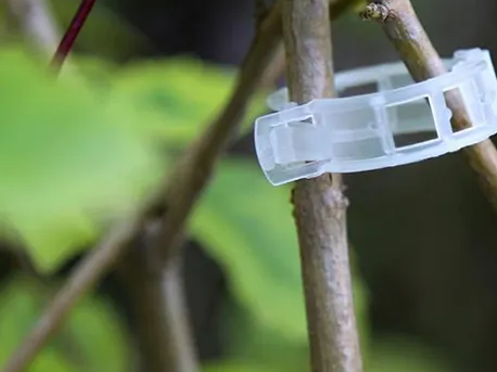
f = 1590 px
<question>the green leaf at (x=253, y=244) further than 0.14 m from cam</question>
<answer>yes</answer>
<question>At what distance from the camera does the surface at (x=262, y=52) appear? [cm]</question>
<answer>~23.3 cm</answer>
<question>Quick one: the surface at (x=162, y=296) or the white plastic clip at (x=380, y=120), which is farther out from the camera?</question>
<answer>the surface at (x=162, y=296)</answer>
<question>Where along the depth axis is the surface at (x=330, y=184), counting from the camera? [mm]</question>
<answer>~211 mm</answer>
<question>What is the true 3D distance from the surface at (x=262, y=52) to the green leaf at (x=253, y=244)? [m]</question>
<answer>~0.108 m</answer>
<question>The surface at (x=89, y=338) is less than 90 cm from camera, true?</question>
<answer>yes</answer>
